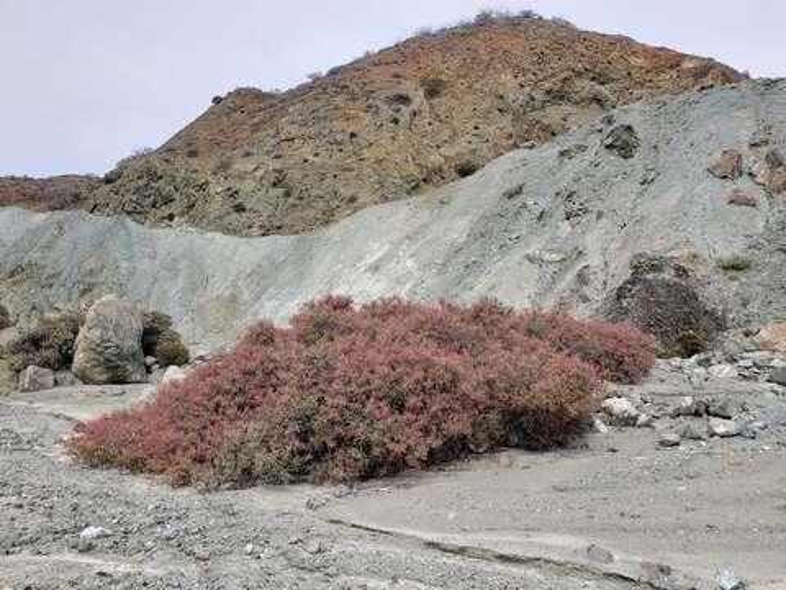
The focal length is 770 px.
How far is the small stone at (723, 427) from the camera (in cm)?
887.5
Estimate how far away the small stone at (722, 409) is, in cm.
958.6
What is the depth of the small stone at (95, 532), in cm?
618.0
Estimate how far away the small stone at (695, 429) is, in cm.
887.9
